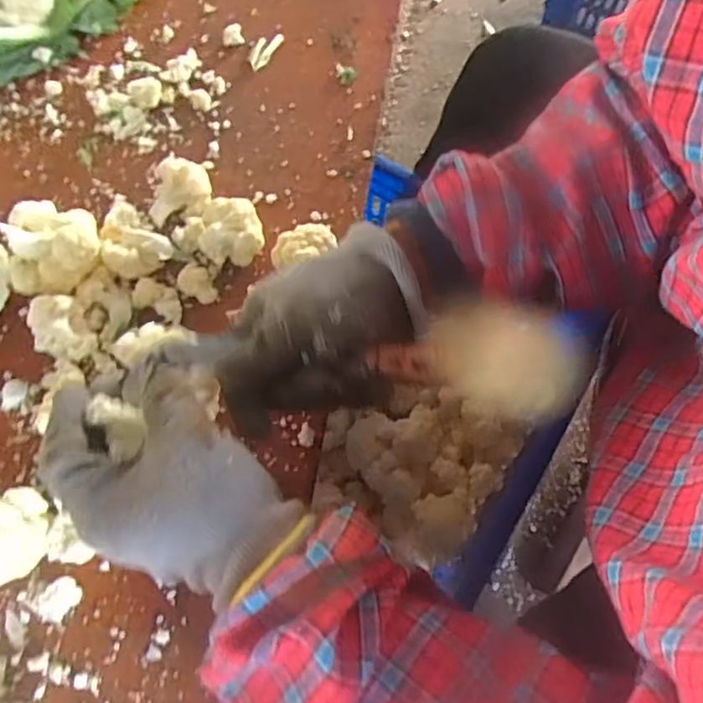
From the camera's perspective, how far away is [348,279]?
31.3cm

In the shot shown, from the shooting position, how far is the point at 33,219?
0.43 meters

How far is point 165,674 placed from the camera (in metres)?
0.36

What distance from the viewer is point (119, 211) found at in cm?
44.6

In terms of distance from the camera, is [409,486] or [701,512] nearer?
[701,512]

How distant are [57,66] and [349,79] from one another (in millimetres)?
256

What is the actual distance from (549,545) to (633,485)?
498mm

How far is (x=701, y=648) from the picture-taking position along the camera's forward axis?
0.18 metres

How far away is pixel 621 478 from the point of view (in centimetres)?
28.7

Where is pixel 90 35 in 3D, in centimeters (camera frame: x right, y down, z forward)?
(-23.1, -27.9, 55.2)

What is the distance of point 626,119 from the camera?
31.1 cm

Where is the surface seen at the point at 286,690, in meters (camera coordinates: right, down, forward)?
(-0.025, 0.132, 0.243)

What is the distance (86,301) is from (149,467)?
208mm

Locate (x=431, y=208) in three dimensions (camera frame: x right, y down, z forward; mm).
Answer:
(42, -74, 324)

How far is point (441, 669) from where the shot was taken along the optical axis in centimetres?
24.3

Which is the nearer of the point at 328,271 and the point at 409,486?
the point at 328,271

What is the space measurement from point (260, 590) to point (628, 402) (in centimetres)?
20.4

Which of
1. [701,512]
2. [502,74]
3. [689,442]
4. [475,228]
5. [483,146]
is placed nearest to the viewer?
[701,512]

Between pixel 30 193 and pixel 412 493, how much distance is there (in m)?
0.40

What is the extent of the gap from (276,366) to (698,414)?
20.4 cm

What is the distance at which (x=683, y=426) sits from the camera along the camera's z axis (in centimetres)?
28.9

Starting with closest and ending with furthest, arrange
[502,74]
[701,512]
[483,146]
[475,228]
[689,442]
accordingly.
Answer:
[701,512] → [689,442] → [475,228] → [502,74] → [483,146]

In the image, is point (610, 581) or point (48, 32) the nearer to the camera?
point (610, 581)
